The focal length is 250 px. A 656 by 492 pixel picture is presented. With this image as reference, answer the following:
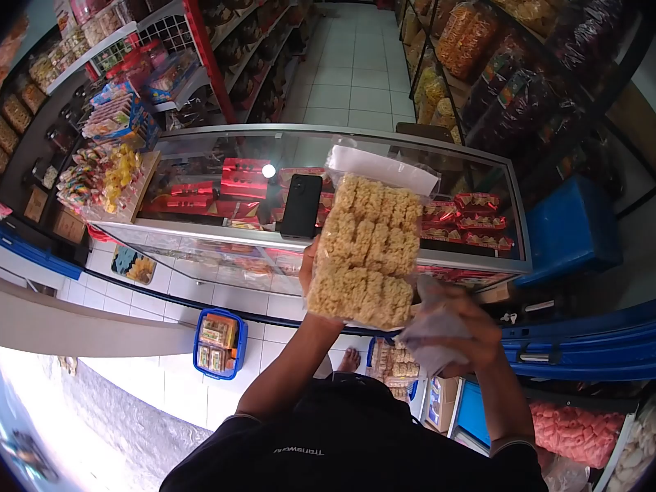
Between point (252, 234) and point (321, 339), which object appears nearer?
point (321, 339)

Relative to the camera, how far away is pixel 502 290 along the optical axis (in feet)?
2.28

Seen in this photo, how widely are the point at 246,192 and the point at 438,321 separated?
0.56m

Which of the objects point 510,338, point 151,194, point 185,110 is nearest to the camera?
point 510,338

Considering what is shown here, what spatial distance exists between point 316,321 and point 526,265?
1.902 feet

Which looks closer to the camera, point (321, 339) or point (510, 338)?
point (321, 339)

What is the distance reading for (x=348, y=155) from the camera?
0.38 meters

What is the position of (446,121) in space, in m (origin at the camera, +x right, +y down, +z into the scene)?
(0.811, -0.857, 1.448)

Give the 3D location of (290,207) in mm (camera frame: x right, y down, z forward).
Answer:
(-86, -89, 574)

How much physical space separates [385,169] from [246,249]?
1.812ft

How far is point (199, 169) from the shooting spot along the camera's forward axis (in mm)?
1211

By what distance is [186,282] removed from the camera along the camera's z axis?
1.64 metres

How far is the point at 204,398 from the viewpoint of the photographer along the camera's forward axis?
1.45 metres

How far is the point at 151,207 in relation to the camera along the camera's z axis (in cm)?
65.0

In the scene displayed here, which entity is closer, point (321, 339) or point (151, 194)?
point (321, 339)

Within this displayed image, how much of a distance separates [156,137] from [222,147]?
0.48m

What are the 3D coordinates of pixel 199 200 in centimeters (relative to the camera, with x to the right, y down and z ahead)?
(-34.4, -12.2, 60.4)

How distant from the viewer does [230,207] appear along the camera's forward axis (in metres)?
0.62

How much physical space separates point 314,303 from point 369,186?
18.6 centimetres

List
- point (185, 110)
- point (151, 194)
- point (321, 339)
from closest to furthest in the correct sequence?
point (321, 339)
point (151, 194)
point (185, 110)

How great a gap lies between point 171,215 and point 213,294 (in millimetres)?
1165

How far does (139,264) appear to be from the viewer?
1.74m

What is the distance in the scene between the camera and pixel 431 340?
0.25 meters
